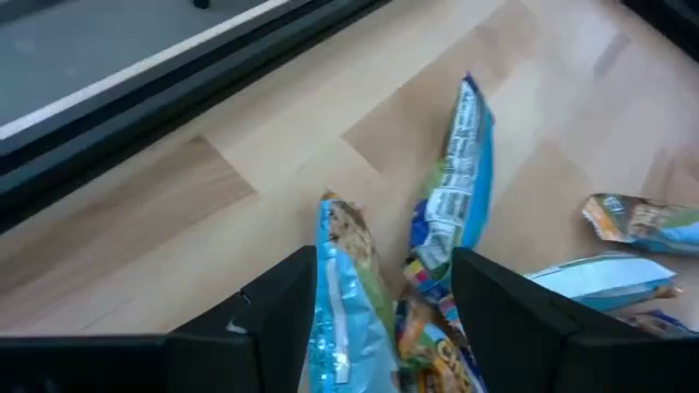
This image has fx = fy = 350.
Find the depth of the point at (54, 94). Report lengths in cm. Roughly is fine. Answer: Seen from the camera, the point at (54, 94) lies at a depth of 101 centimeters.
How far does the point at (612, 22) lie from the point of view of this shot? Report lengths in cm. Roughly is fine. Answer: The point at (612, 22) has a depth from the camera of 32 centimeters.
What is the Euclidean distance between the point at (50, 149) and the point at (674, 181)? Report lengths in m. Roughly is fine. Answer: The actual distance between the point at (50, 149) and the point at (674, 181) is close to 0.37 meters.
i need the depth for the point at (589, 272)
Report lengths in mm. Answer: The point at (589, 272) lies at roughly 159 millimeters from the camera.
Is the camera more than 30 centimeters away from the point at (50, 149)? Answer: Nope.
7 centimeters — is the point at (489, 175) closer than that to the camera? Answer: Nope.
